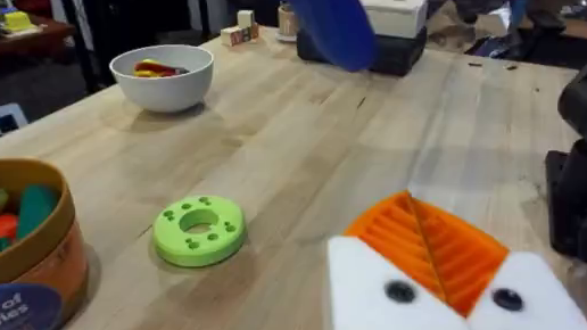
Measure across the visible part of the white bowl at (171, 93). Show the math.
Physical size ≈ 13.1 cm
Opposite edges: (115, 78), (211, 78)
Size in the image = 211 − 115 = 96 px
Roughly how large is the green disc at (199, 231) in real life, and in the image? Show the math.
Physical size ≈ 8.6 cm
Opposite edges: (154, 231), (245, 231)
Size in the image = 245 − 154 = 91 px
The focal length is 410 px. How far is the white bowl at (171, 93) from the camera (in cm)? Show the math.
Depth = focal length × physical size / size in the image = 410 × 13.1 / 96 = 55.9 cm
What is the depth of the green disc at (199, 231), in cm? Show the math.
Depth = focal length × physical size / size in the image = 410 × 8.6 / 91 = 38.7 cm
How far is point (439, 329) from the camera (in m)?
0.102
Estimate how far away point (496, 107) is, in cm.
68.0
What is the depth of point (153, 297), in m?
0.354
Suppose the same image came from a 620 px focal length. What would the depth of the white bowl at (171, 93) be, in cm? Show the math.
Depth = focal length × physical size / size in the image = 620 × 13.1 / 96 = 84.6 cm
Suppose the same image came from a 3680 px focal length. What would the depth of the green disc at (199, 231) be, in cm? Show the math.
Depth = focal length × physical size / size in the image = 3680 × 8.6 / 91 = 347.8 cm
